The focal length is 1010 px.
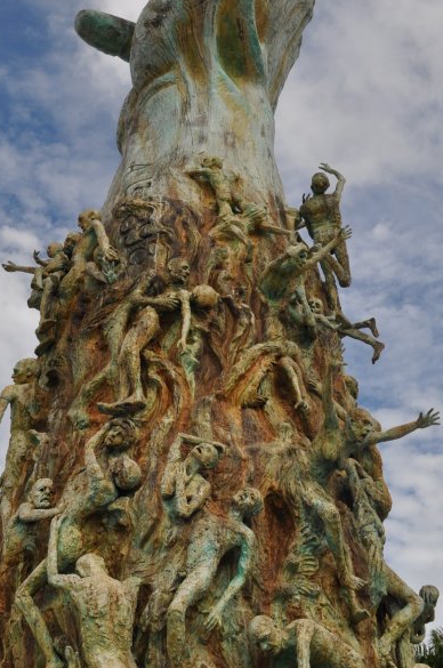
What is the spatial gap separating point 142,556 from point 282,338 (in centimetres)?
278

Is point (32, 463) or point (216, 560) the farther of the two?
point (32, 463)

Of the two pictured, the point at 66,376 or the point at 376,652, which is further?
the point at 66,376

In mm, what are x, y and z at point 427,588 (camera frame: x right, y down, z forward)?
(1733, 2133, 8723)

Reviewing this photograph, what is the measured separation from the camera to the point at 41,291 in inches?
431

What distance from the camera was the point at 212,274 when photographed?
32.7ft

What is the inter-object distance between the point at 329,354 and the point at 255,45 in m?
4.17

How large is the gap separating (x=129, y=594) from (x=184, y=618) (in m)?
0.46

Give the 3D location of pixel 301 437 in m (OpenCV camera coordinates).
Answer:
(0.72, 0.93, 9.19)

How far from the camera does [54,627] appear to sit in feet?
25.8

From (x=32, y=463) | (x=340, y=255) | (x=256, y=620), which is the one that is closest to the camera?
(x=256, y=620)

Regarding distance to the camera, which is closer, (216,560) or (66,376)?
(216,560)

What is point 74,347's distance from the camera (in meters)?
9.92

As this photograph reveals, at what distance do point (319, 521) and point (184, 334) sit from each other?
214 centimetres

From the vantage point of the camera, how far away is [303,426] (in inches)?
370

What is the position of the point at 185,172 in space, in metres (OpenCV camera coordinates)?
(-0.39, -1.77, 10.98)

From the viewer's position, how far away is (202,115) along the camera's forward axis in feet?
38.2

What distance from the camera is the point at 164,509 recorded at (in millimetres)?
8152

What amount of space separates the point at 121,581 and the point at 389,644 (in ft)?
7.25

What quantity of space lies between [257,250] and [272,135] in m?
2.28

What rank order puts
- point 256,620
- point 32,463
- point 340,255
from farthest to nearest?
1. point 340,255
2. point 32,463
3. point 256,620

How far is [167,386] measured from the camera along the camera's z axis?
9157 millimetres

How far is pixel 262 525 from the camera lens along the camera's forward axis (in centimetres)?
830
